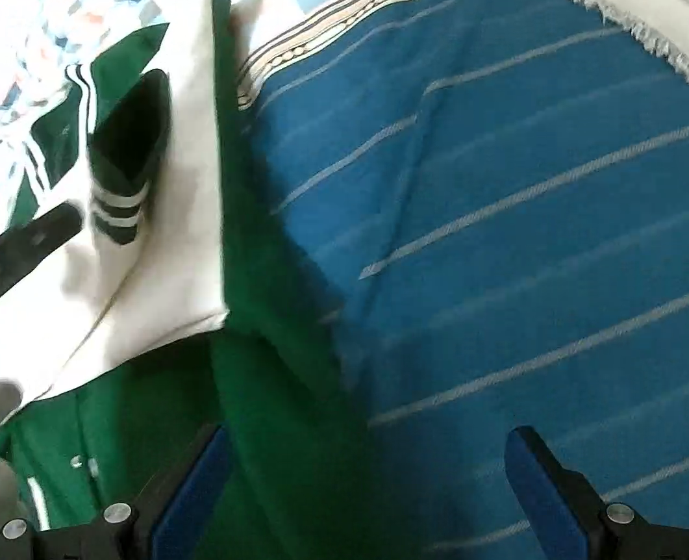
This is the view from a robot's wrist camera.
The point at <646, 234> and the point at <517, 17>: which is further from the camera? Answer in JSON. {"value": "point at <517, 17>"}
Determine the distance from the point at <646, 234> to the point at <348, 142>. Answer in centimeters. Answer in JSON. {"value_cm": 16.5}
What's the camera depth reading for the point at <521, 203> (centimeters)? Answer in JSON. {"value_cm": 17.0}
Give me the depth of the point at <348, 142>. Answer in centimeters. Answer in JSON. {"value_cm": 22.2}
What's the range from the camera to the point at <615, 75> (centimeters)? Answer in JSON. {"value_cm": 15.4}
